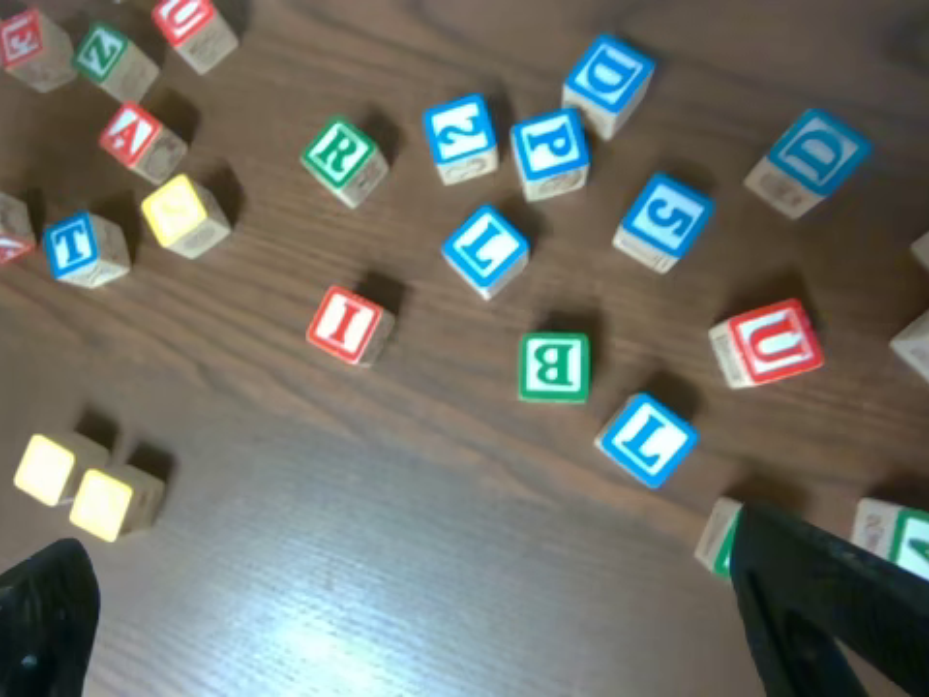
### How should I move, left or right, to get my gripper in line with the red-faced cube located at column 767, row 347?
Right.

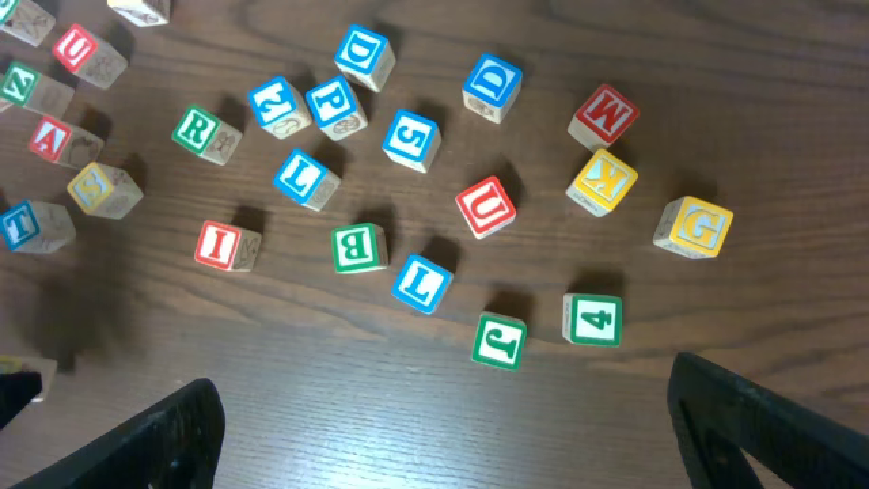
### How should I move, left or right, to get my gripper in line with the yellow-faced cube located at column 599, row 189?
Right.

